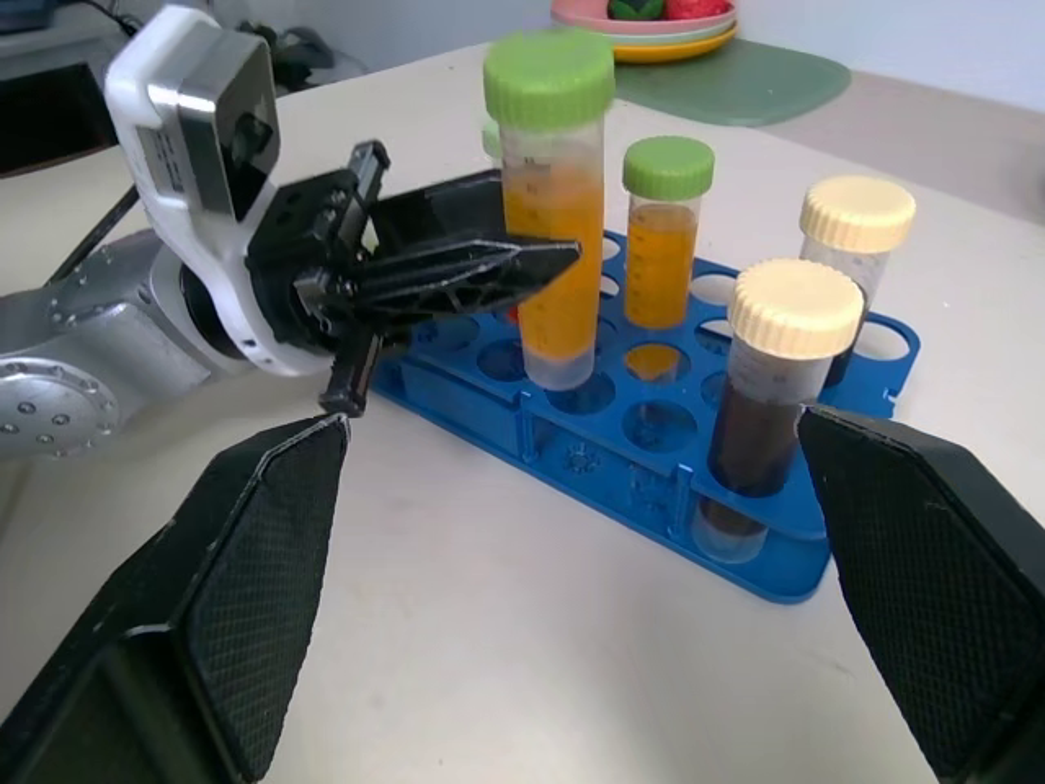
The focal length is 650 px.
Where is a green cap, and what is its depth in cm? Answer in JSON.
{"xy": [549, 77], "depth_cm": 16.1}
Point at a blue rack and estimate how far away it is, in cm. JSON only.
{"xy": [622, 441], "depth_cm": 23.5}
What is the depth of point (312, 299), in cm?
20.3
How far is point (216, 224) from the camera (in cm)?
18.7
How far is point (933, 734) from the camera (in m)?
0.07
